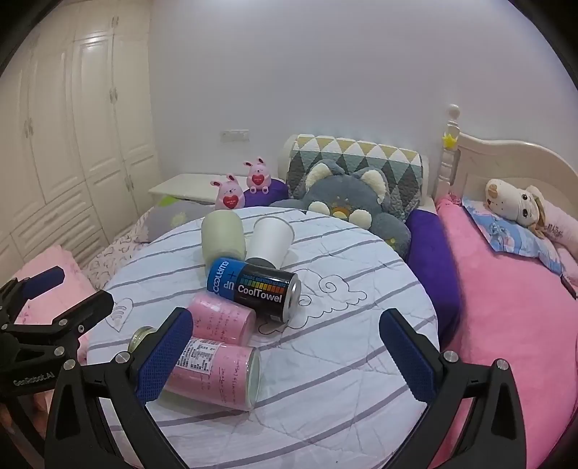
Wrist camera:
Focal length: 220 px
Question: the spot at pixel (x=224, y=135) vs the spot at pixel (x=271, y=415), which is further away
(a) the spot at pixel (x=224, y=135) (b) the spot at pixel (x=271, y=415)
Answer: a

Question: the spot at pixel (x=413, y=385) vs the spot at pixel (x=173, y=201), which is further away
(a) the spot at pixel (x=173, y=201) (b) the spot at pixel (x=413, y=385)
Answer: a

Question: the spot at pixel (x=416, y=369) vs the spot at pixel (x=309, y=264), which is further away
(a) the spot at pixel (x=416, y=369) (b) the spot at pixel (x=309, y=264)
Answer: b

